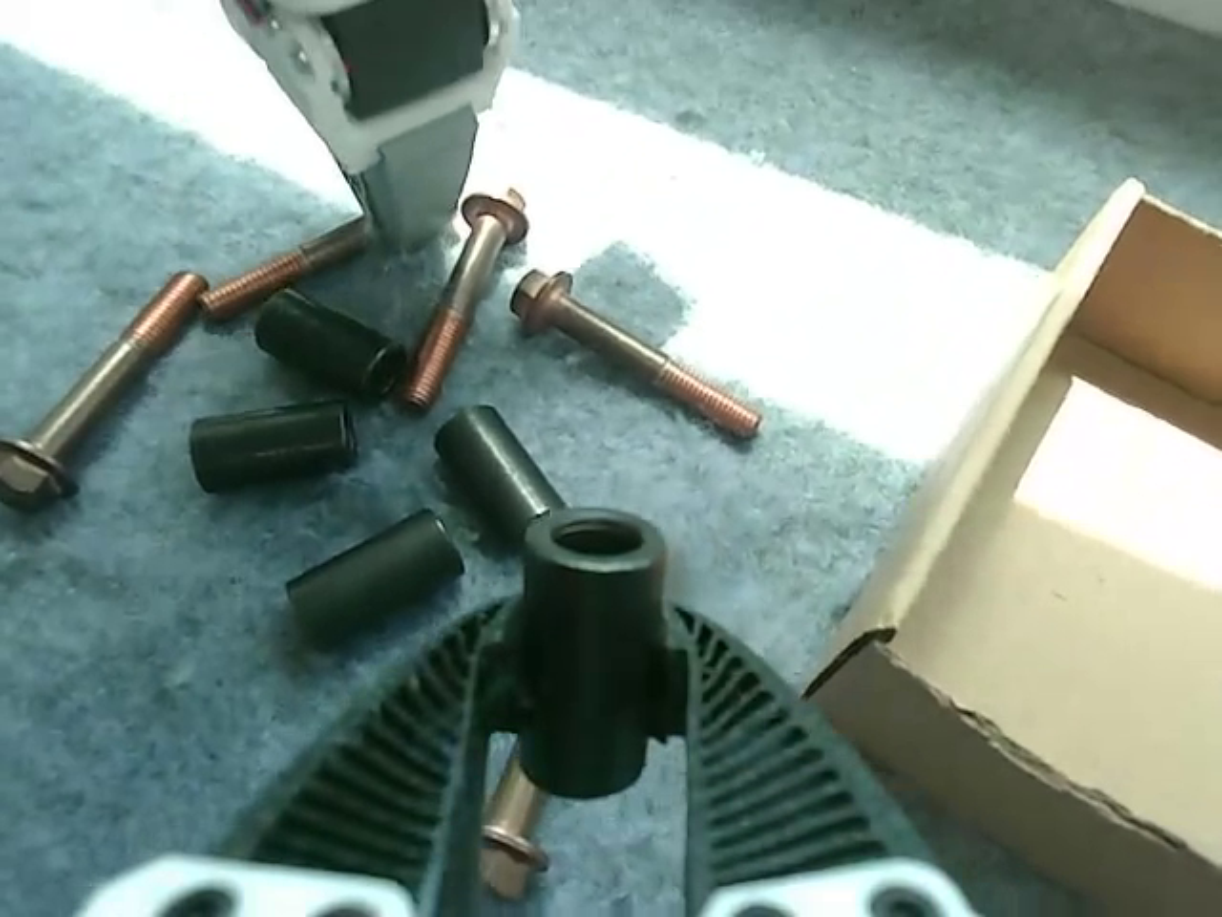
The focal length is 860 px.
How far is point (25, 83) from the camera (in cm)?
27.1
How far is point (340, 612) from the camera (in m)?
0.179
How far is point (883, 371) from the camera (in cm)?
24.6
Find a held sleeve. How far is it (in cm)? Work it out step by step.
Position in the image: (596, 575)
Edge pixels: (586, 509), (596, 798)
Span in the image = √((596 - 586)² + (798 - 509)²) = 289 px
Real span ≈ 3.8 cm
Depth = focal length · real span / span in the image = 860 · 3.8 / 289 = 11.3 cm
